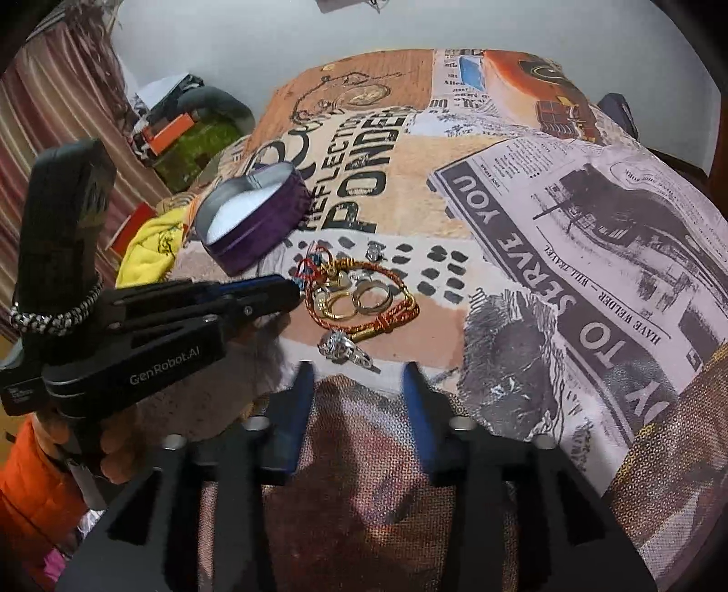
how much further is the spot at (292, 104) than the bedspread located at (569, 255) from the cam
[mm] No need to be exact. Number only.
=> 395
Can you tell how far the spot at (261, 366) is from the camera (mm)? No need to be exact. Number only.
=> 149
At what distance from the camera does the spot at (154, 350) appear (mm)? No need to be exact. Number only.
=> 80
